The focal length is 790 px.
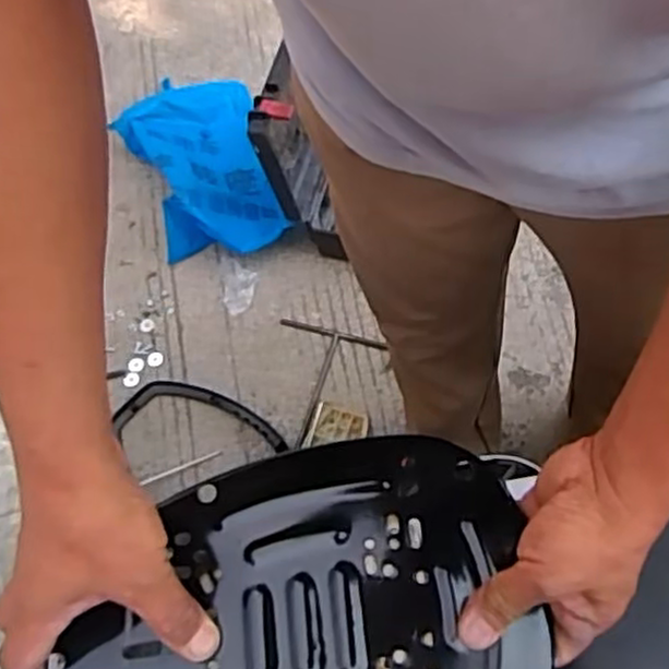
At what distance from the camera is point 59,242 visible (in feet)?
1.224

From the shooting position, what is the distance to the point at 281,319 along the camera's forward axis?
4.386ft

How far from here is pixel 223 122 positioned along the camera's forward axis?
1478 mm

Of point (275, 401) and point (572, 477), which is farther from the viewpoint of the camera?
point (275, 401)

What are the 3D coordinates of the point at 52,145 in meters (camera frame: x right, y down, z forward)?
(-0.120, -0.081, 0.356)

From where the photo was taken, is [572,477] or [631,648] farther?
[631,648]

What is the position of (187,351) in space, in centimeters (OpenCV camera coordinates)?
(-23.5, 3.0, 130.3)

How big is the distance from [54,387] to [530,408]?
3.104ft

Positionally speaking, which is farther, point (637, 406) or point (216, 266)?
point (216, 266)

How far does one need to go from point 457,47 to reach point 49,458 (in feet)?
0.902

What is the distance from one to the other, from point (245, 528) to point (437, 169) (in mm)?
266

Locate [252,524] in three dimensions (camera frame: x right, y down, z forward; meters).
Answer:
(-0.050, 0.120, 0.498)

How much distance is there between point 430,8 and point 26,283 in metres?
0.214

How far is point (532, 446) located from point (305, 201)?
0.540 metres

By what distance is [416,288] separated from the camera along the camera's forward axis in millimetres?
714

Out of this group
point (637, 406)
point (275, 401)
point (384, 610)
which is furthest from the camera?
point (275, 401)

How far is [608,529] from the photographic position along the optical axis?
15.69 inches

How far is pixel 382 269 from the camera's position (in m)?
0.722

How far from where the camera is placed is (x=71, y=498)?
0.411 metres

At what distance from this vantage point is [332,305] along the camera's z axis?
1333 mm

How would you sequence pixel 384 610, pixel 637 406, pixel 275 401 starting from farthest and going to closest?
pixel 275 401
pixel 384 610
pixel 637 406

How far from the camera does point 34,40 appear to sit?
0.333 meters
